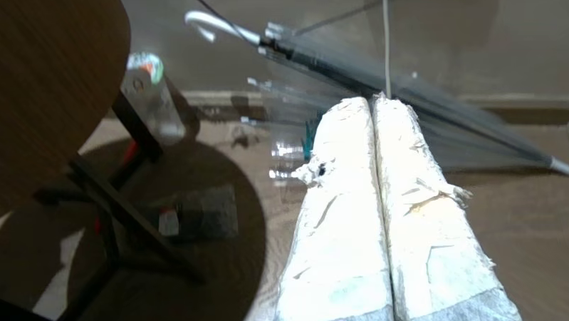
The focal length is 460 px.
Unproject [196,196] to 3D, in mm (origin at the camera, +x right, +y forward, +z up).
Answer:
(-168, 921, -69)

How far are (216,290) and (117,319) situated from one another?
174 millimetres

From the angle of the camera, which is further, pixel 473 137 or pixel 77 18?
pixel 473 137

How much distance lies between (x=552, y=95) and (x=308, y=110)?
48.6 centimetres

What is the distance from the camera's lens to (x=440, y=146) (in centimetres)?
78.2

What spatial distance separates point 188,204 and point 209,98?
0.22 m

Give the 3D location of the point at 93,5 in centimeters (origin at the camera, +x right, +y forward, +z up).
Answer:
(-16.8, 41.7, 13.8)

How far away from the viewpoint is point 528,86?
2.672ft

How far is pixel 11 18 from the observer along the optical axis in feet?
1.09

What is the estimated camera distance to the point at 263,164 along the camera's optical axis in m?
0.94

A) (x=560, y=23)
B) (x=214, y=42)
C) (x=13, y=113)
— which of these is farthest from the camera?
(x=214, y=42)

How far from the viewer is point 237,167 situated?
0.94 meters

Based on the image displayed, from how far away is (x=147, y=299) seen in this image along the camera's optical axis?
83.1cm

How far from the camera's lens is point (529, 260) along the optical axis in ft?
2.49

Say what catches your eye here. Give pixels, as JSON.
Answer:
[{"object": "folded umbrella", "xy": [371, 88]}]

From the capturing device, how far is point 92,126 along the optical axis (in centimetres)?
43.1

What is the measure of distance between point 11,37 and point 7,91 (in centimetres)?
4.0

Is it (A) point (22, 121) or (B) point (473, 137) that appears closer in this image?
(A) point (22, 121)
